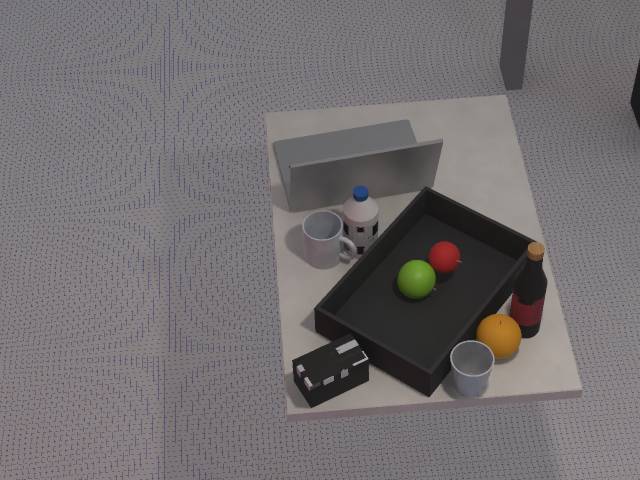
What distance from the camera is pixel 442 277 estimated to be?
8.103 feet

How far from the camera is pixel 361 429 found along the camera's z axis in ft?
10.291

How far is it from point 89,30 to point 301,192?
6.260 feet

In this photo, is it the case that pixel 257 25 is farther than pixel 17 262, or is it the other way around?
pixel 257 25

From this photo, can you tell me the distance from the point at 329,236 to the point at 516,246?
1.232ft

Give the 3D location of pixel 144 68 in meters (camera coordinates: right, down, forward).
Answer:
(-0.568, -0.555, 4.043)

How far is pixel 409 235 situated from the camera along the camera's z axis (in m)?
2.543

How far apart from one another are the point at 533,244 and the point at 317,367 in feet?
1.462

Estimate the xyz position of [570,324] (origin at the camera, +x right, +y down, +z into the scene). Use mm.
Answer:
(668, 225, 3329)

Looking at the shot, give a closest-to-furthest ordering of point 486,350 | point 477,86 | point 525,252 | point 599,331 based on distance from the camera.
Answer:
point 486,350 → point 525,252 → point 599,331 → point 477,86

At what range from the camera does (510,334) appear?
2292 millimetres

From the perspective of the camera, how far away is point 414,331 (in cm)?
238.6

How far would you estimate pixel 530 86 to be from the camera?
3936 mm

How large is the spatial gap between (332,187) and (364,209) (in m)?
0.135

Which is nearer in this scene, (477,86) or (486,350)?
(486,350)

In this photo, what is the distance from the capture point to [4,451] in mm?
3125

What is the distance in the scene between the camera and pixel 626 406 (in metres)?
3.158

